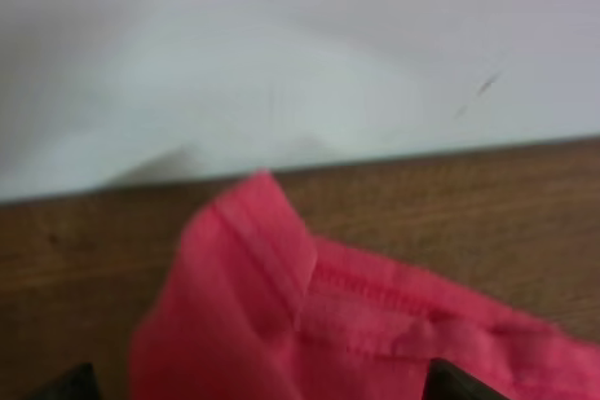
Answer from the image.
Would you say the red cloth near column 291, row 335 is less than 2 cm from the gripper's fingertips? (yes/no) No
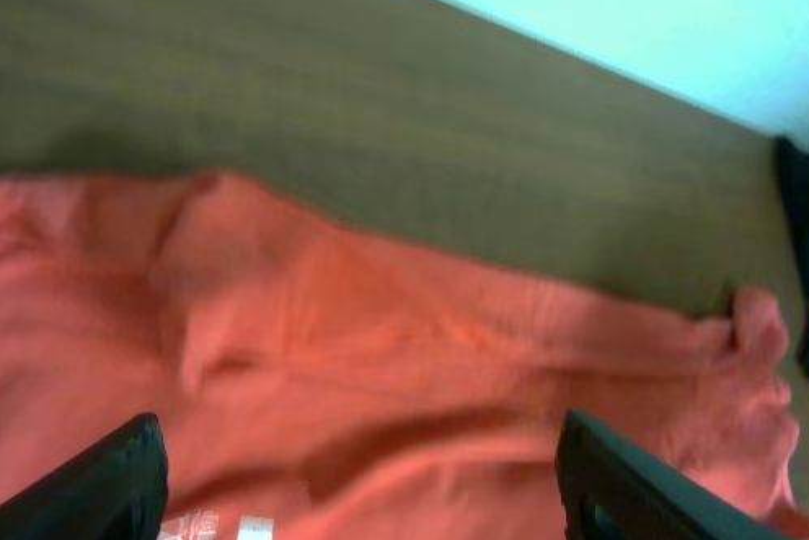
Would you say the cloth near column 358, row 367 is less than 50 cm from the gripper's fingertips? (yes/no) Yes
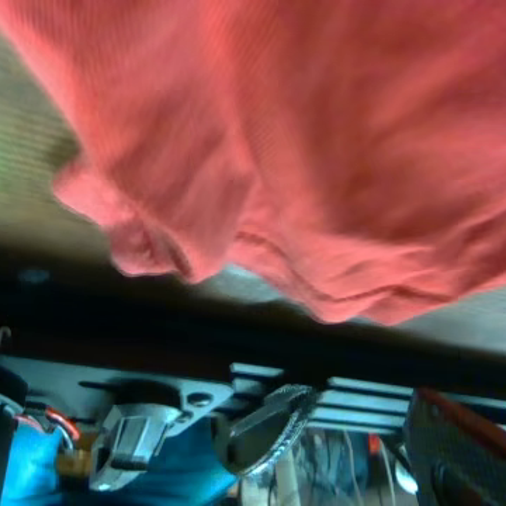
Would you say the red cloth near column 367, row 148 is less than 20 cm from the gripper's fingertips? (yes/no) Yes
